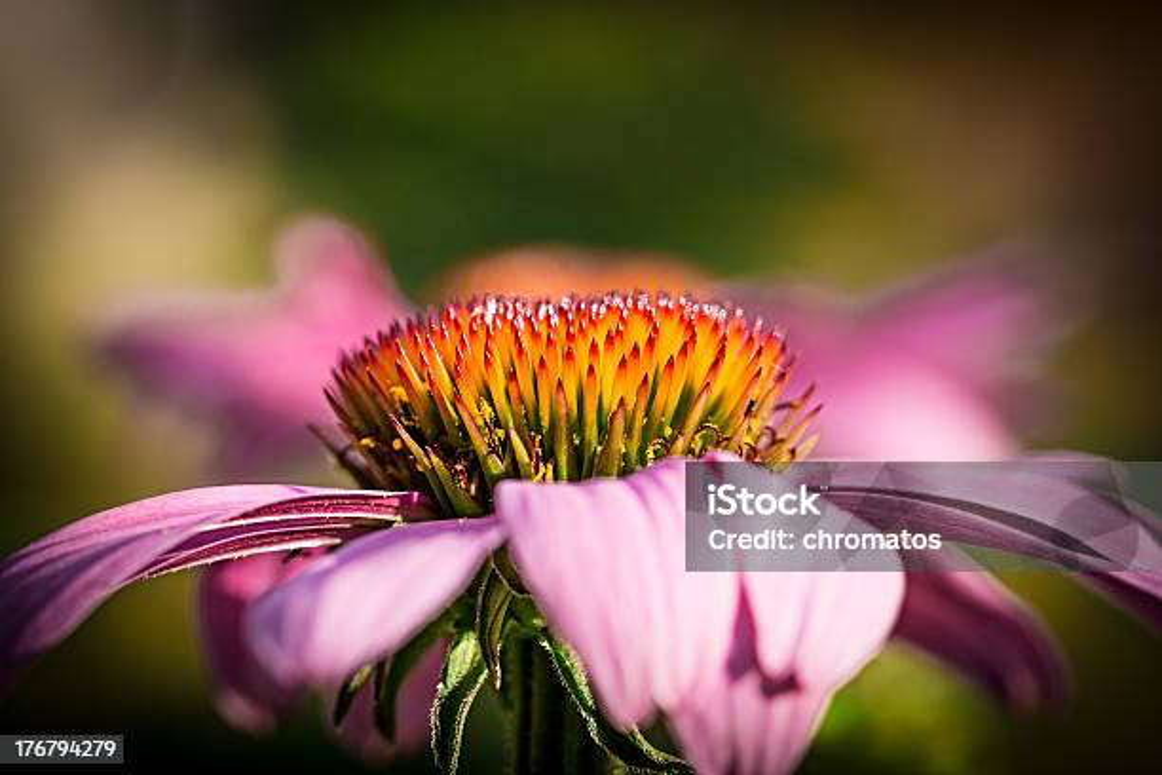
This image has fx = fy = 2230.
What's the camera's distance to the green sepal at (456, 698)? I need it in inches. 5.5 in.
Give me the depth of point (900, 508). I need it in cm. 14.7 cm.
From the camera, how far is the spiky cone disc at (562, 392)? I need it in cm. 15.0 cm.
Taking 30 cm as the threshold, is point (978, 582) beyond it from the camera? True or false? False.
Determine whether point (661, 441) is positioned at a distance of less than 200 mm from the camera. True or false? True.
